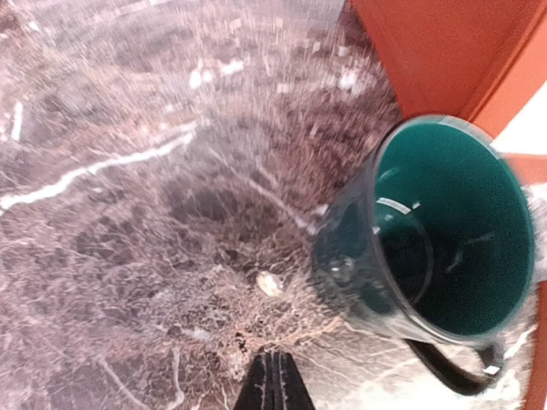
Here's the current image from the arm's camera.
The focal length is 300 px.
Is the cup seen at (450,239) in excess of 70mm from the lens? True or false? -> true
Find the depth of the spot at (319,265). In mm, please. Roughly is fine. Use a full sentence. -> The estimated depth of the spot at (319,265) from the camera is 150mm.
How far is the spot at (388,125) from where the picture was taken, in mm? Roughly is fine. Use a full sentence. -> The distance from the camera to the spot at (388,125) is 208mm.
Looking at this photo, what's the depth of the spot at (218,47), in mm? Roughly is fine. Use a full sentence. -> The spot at (218,47) sits 212mm from the camera.
